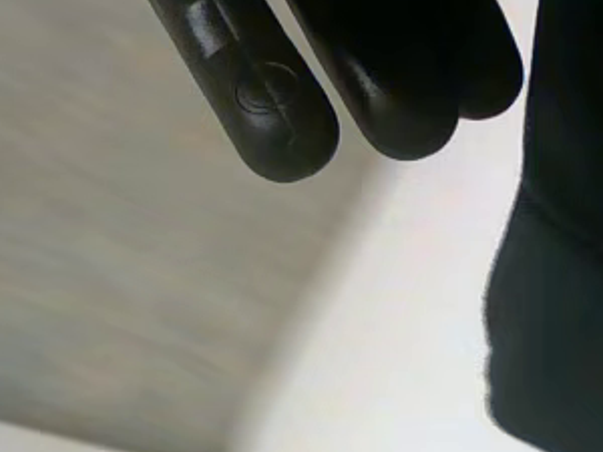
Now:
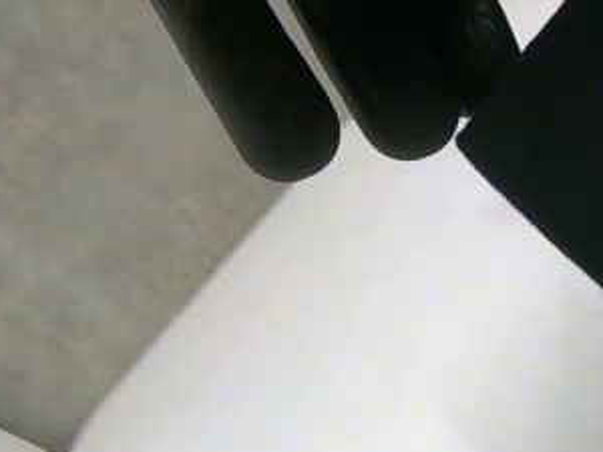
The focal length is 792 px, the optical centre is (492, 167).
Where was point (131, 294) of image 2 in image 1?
[257, 281]
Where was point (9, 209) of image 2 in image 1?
[92, 212]
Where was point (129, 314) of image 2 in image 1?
[260, 304]
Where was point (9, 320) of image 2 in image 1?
[128, 337]
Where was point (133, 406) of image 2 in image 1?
[288, 412]
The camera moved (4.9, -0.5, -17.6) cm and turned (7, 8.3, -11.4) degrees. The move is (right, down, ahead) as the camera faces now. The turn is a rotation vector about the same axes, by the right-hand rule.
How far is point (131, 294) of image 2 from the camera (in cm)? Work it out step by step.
In image 1: (257, 281)
Lens distortion: small
Corrected for the turn = (257, 281) rotated by (-7, -8.3, 11.4) degrees = (89, 326)
Parallax in x = 89 - 131 = -42 px
Pixels from centre = 89 - 492 = -403 px
Depth = (focal length · move right - pixels from centre · move ahead) / parallax = (792 · 4.9 - (-403) · (-17.6)) / (-42) = (3880.8 - 7092.8) / (-42) = -3212 / (-42) = 76.5 cm
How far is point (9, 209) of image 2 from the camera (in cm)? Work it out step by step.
In image 1: (92, 212)
Lens distortion: small
Corrected for the turn = (92, 212) rotated by (-7, -8.3, 11.4) degrees = (-80, 218)
Parallax in x = -80 - 9 = -89 px
Pixels from centre = -80 - 492 = -572 px
Depth = (focal length · move right - pixels from centre · move ahead) / parallax = (792 · 4.9 - (-572) · (-17.6)) / (-89) = (3880.8 - 10067.2) / (-89) = -6186.4 / (-89) = 69.5 cm
